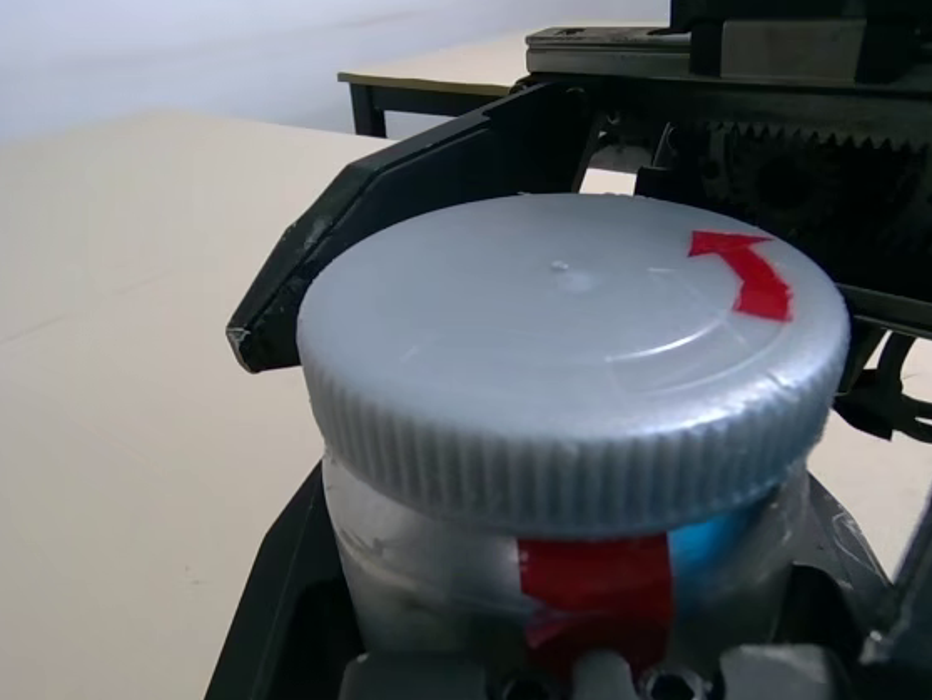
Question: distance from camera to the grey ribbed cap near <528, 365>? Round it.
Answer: 6cm

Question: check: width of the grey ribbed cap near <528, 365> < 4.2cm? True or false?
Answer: False

